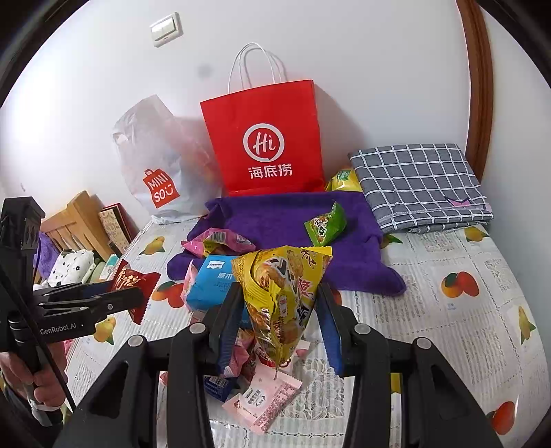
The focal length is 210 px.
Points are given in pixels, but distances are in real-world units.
- how far between point (x=282, y=305) and point (x=355, y=159)
- 45.1 centimetres
- In this picture, how far from the camera is point (x=282, y=305)?
- 9.5 centimetres
- Could you estimate how far point (x=241, y=200) is from the camera?
- 48.7 centimetres
- Estimate how far from the lens point (x=304, y=135) is.
- 37.9 centimetres
